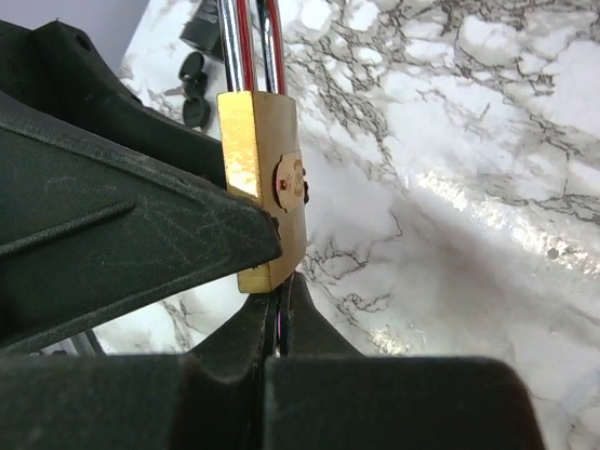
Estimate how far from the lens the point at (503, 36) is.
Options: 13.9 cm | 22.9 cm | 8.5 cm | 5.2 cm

22.9 cm

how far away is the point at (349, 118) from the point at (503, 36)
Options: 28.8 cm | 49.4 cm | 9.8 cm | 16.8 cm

9.8 cm

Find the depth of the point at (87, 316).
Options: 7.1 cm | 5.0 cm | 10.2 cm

10.2 cm

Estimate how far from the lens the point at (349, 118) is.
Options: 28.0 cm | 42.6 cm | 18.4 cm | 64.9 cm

28.0 cm

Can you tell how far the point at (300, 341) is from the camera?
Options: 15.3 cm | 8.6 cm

8.6 cm

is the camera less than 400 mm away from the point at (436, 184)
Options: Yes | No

Yes

